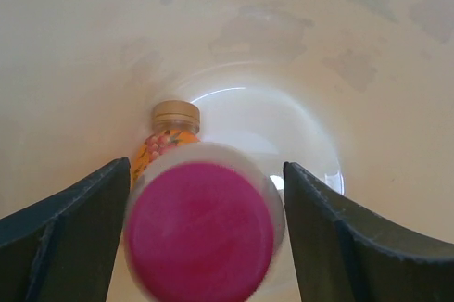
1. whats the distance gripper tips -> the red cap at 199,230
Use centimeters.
Roughly 3.9 centimeters
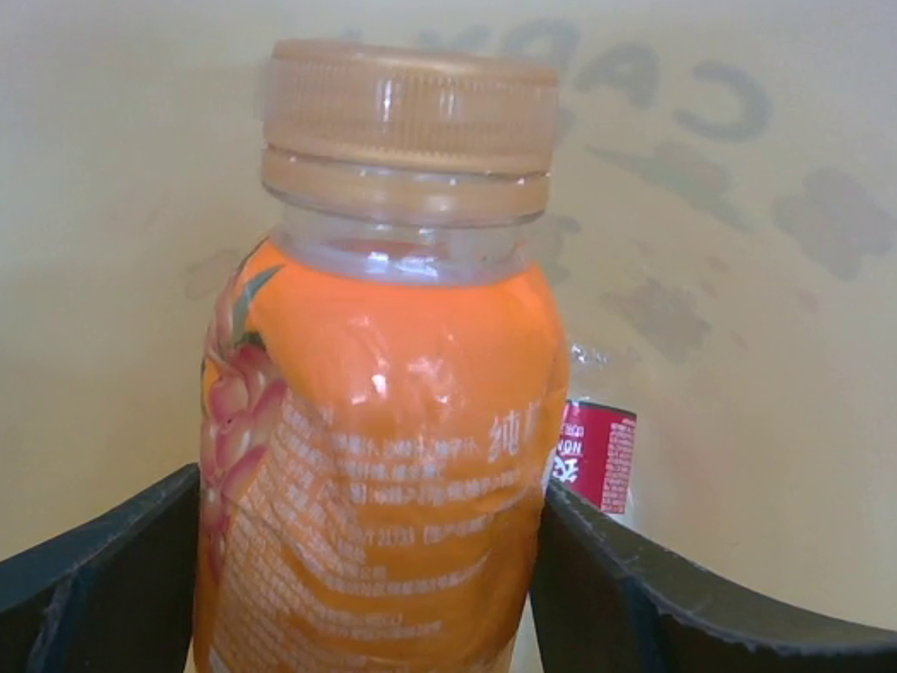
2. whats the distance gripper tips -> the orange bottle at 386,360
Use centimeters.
Roughly 6.3 centimeters
